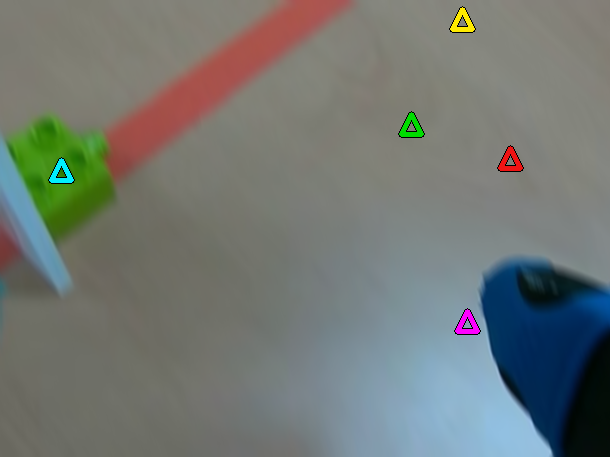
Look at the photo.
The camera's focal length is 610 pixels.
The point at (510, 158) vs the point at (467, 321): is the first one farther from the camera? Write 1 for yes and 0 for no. 1
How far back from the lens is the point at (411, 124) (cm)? 25.0cm
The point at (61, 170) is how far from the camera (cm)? 20.4cm
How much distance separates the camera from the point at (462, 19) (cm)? 27.9cm
